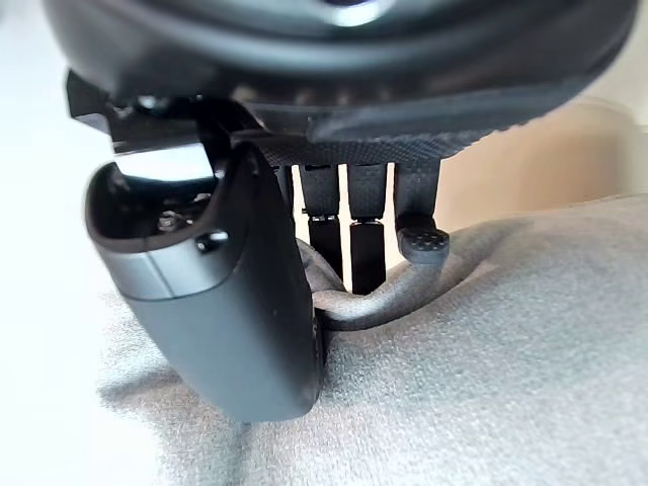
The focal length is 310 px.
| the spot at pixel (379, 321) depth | 10.0cm |
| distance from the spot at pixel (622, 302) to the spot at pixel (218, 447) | 12.2cm |
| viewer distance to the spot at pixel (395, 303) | 10.1cm |
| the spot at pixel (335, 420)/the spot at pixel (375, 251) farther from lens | The spot at pixel (375, 251) |
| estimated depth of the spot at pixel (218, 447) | 8.7cm |
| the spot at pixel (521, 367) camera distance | 8.3cm |
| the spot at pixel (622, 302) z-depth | 8.7cm |
